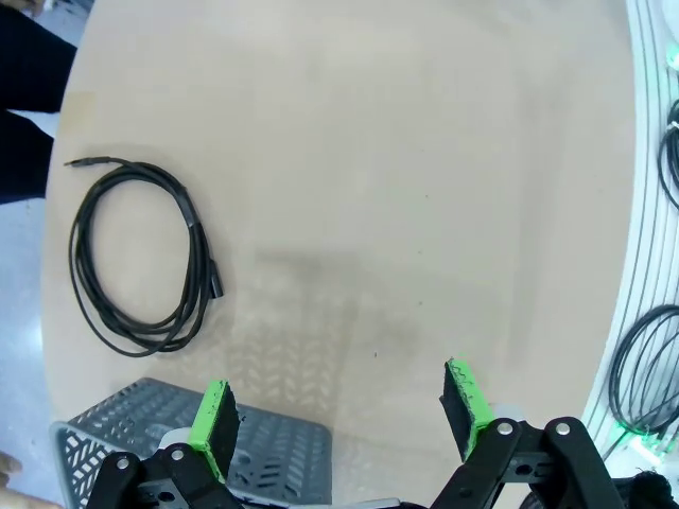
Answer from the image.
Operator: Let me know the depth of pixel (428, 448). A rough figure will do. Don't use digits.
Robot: thirty-four centimetres
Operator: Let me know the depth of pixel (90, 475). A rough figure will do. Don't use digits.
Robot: twenty-five centimetres
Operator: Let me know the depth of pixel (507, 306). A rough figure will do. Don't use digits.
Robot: thirty-two centimetres
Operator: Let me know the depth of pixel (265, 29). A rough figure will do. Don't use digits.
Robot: twenty-nine centimetres
